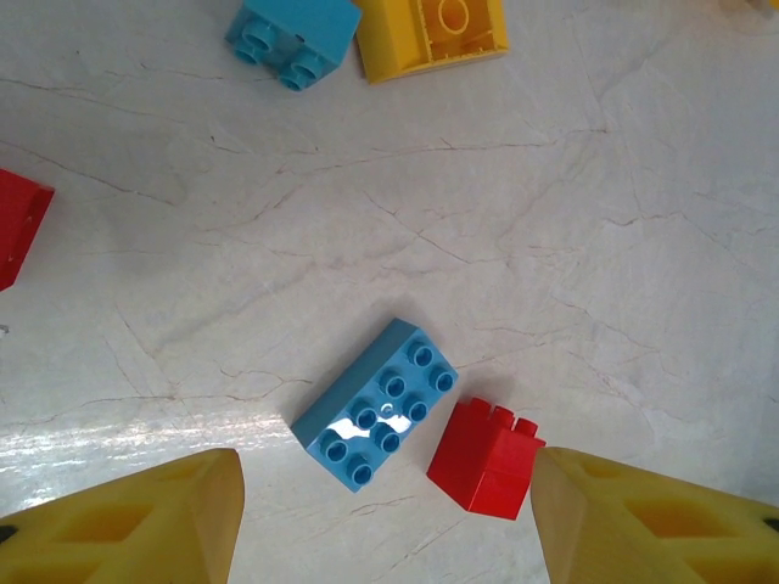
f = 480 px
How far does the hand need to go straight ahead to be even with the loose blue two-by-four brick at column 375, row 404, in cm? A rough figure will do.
Depth-wise, along the approach, the loose blue two-by-four brick at column 375, row 404 lies in front of the fingers by 8 centimeters.
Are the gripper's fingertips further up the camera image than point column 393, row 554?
Yes.
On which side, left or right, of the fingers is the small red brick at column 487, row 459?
Aligning the TCP with the small red brick at column 487, row 459 requires a shift to the right.
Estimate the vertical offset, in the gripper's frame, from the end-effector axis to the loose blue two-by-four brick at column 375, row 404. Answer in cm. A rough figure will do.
In the gripper's own frame, the vertical correction needed to align with the loose blue two-by-four brick at column 375, row 404 is 5 centimeters down.
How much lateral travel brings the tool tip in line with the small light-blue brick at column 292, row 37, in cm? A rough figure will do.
The left/right gap between the gripper fingers and the small light-blue brick at column 292, row 37 measures 3 centimeters to the left.
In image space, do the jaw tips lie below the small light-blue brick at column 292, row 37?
Yes.
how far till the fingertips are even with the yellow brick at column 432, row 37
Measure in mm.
The gripper's remaining advance to be level with the yellow brick at column 432, row 37 is 126 millimeters.
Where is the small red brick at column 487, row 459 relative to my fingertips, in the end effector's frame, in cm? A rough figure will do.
Using the gripper's own axes, the move from the fingertips to the small red brick at column 487, row 459 is 4 centimeters to the right, 8 centimeters down and 8 centimeters forward.
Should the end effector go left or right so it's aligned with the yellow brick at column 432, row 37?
To reach the yellow brick at column 432, row 37, the hand has to go right.
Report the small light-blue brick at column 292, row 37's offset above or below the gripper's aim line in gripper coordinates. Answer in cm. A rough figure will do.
The gripper's vertical error to the small light-blue brick at column 292, row 37, expressed in its own frame, is 8 centimeters up.
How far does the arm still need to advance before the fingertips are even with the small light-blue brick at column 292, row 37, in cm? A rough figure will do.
The fingertips would draw level with the small light-blue brick at column 292, row 37 after a forward move of 9 centimeters.
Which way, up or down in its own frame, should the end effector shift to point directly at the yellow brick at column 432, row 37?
For pointing at the yellow brick at column 432, row 37, the required vertical shift in the gripper's own frame is up.
